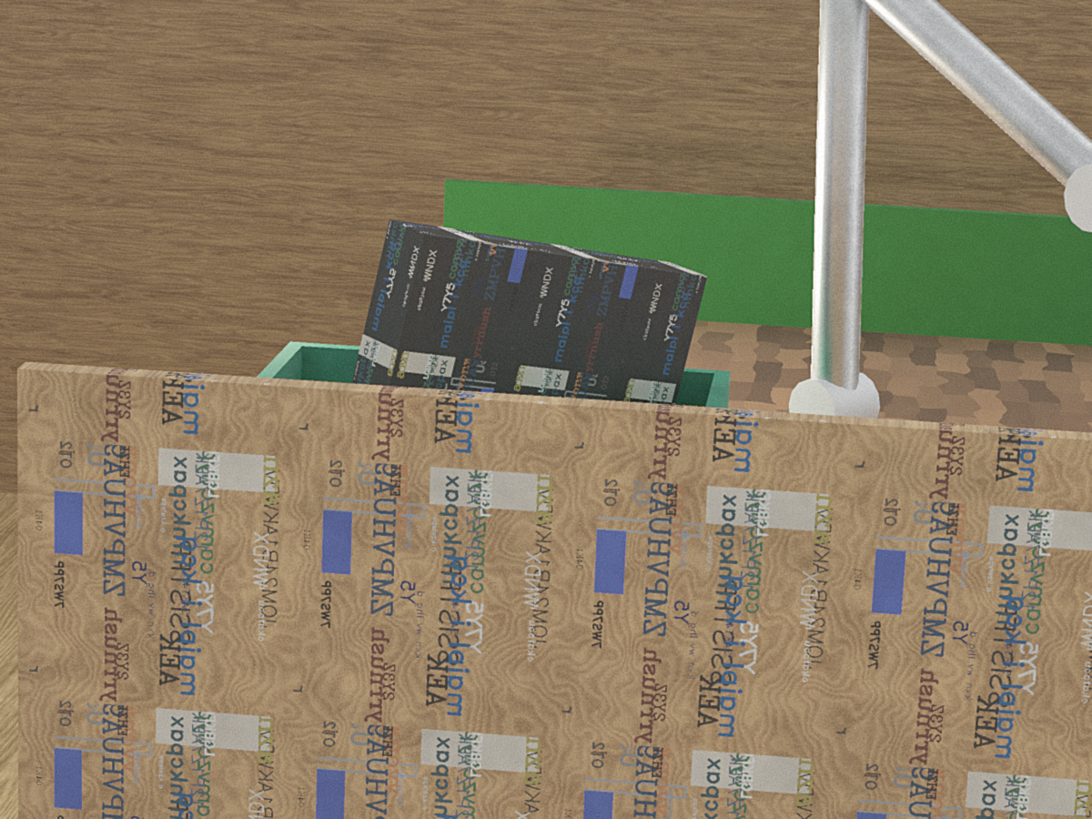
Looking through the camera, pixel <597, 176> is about five hundred fifty-one centimetres away.
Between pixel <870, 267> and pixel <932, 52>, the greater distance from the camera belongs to pixel <870, 267>.
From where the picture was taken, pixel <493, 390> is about two hundred forty-two centimetres away.
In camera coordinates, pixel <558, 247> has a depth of two hundred forty-six centimetres.
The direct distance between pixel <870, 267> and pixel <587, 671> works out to one hundred ninety-nine centimetres.
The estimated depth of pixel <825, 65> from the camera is two hundred fifty-eight centimetres.
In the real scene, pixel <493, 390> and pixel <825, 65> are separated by forty-four centimetres, point to point.
